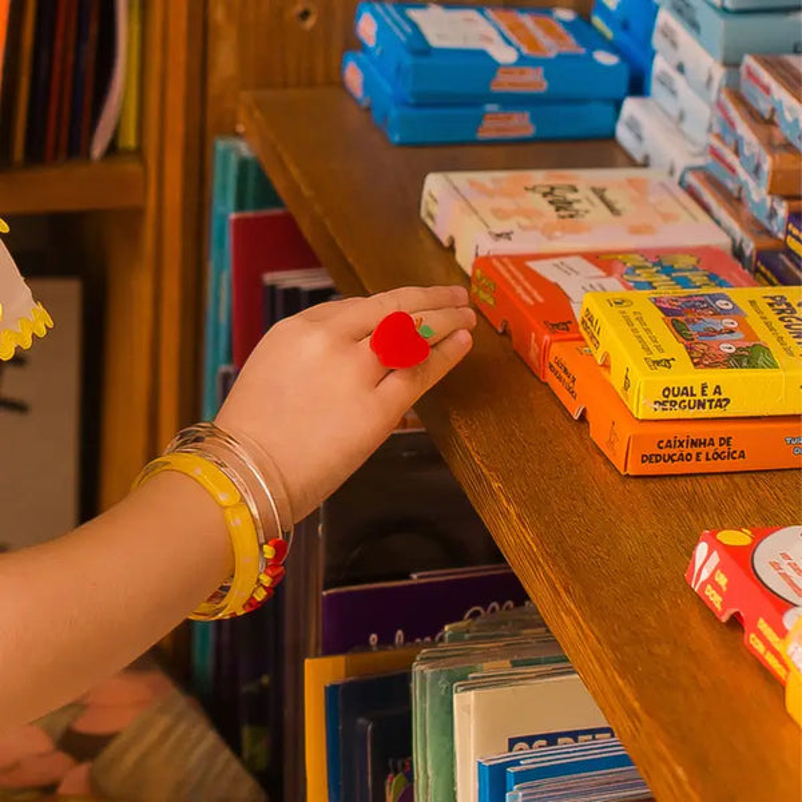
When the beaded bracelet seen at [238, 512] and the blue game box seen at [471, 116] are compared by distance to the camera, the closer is the beaded bracelet.
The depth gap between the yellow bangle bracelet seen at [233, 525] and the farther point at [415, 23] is 0.242 meters.
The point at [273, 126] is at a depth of 0.857 meters.
